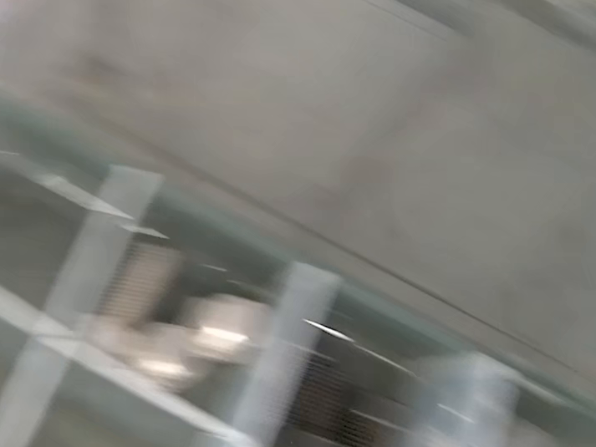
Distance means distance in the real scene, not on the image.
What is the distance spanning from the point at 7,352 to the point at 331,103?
0.622ft

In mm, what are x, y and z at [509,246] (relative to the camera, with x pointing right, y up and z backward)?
(92, -11, -312)

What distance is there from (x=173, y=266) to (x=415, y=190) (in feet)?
0.410

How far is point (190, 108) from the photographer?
0.899ft

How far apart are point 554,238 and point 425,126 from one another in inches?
3.06

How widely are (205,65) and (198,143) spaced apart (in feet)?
0.129

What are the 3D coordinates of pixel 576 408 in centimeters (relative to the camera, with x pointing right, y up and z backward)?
(9.7, -6.6, -25.0)

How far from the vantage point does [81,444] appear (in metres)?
0.213

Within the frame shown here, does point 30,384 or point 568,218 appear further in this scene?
point 568,218

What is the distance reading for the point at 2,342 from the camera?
21.3cm

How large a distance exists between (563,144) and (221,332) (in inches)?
8.42

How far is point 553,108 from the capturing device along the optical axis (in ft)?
1.131

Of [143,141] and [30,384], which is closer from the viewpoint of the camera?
[30,384]

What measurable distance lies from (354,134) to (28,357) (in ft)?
0.600

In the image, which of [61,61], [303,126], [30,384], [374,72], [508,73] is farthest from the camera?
[508,73]

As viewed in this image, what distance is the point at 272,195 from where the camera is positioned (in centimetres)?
27.6

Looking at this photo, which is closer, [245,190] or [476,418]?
[476,418]

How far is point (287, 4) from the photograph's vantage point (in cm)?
30.9

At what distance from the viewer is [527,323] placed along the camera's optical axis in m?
0.304

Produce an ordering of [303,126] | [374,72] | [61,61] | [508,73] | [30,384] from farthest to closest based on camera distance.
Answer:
[508,73] > [374,72] > [303,126] > [61,61] > [30,384]

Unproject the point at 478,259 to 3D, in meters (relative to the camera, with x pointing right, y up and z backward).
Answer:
(0.078, -0.017, -0.304)

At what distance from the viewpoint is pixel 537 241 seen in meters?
0.318

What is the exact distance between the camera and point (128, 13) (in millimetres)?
277
